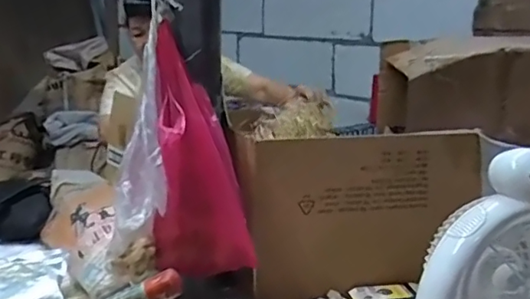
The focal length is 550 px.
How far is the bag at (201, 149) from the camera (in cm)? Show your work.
Opposite edges: (166, 22), (192, 275)
Real size: about 33.5 cm
Size in pixels = sqrt((192 - 166)^2 + (275 - 22)^2) = 254 px
Depth = focal length * real size / size in pixels = 550 * 33.5 / 254 = 72.5 cm
